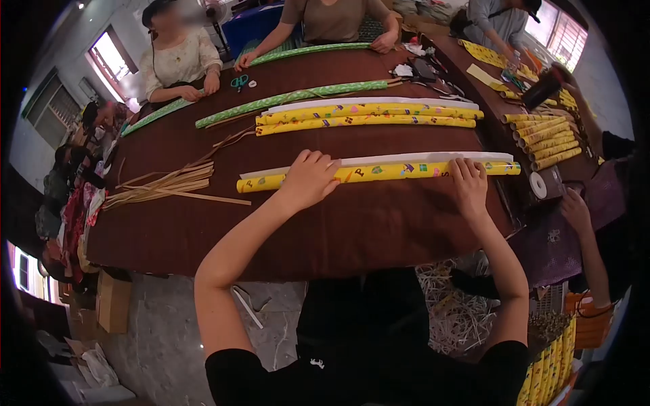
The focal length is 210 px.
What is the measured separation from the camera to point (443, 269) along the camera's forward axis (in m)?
1.031

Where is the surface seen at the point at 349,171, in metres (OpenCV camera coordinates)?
(0.051, -0.067, 0.431)

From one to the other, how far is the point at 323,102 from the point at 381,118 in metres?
0.170

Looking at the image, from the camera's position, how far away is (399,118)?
0.532 meters

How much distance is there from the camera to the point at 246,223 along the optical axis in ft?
1.077

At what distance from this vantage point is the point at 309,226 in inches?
18.36

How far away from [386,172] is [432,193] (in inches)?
6.09

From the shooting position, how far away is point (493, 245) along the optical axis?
0.972ft

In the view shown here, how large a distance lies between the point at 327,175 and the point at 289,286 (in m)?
0.931

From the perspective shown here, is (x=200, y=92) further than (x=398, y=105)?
Yes

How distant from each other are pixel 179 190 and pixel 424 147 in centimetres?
72.9

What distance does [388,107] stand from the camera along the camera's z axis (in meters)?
0.525

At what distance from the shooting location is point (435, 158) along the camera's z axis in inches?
15.44

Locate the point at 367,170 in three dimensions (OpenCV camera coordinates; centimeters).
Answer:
(8.6, -6.8, 41.4)

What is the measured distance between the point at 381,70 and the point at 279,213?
2.271 feet

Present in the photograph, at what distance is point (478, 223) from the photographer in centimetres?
32.2

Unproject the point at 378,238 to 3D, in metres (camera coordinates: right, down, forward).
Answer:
(0.119, 0.077, 0.447)

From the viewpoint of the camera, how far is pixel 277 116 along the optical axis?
0.539 meters

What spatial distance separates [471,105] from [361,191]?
495 mm
